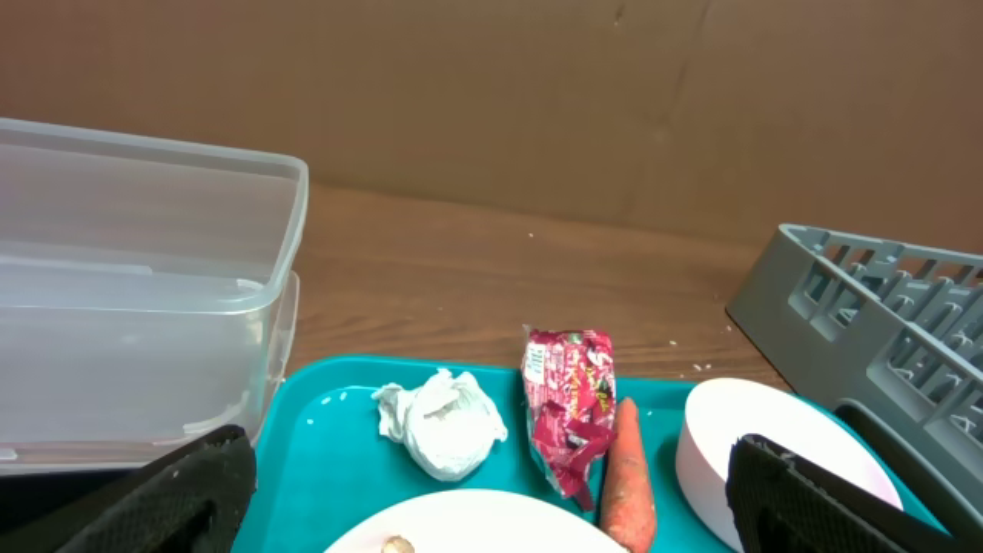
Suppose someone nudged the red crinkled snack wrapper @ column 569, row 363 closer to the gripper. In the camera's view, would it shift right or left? left
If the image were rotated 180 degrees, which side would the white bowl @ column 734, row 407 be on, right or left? left
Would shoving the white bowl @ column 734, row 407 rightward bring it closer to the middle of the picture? no
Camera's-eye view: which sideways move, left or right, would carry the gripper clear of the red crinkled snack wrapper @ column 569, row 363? left
